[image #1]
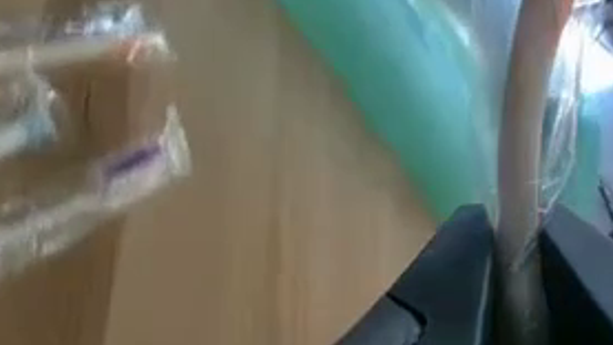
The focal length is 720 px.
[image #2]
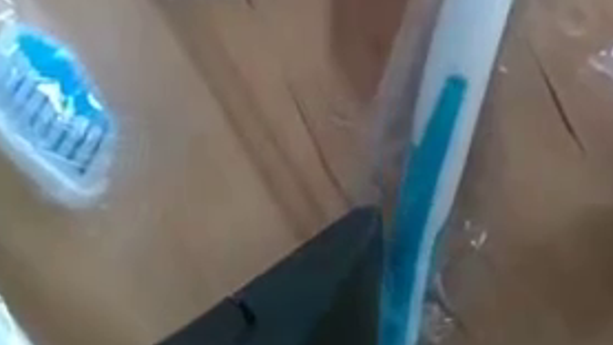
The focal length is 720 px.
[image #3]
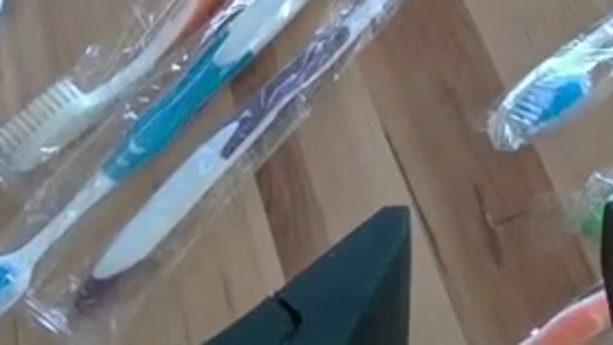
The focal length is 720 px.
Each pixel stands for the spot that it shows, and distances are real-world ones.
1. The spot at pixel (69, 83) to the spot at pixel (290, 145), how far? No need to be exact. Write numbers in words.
eight centimetres
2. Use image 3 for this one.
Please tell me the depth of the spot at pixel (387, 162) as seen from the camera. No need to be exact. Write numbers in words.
twenty-three centimetres
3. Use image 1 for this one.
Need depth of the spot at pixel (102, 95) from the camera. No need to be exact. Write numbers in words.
twenty-eight centimetres
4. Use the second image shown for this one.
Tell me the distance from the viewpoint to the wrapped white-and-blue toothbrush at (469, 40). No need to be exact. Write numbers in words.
ten centimetres
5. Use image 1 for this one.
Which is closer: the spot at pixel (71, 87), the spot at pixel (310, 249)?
the spot at pixel (71, 87)
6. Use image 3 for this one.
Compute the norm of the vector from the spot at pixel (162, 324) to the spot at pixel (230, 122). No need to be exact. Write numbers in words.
six centimetres
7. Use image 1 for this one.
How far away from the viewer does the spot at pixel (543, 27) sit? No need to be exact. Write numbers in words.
ten centimetres
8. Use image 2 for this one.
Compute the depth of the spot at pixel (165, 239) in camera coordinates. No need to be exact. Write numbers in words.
thirteen centimetres
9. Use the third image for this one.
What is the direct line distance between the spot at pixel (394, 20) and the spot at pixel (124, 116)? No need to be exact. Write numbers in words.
ten centimetres
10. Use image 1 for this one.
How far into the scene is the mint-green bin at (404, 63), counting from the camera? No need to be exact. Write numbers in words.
thirty-six centimetres
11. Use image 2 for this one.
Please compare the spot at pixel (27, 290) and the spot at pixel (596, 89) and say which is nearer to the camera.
the spot at pixel (596, 89)
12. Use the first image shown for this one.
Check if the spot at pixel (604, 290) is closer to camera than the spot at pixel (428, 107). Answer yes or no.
yes
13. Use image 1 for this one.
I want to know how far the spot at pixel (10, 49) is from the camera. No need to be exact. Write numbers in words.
twenty-five centimetres
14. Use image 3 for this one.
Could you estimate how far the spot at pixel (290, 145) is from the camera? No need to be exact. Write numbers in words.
twenty-four centimetres
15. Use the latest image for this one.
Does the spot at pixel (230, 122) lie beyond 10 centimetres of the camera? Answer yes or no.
yes
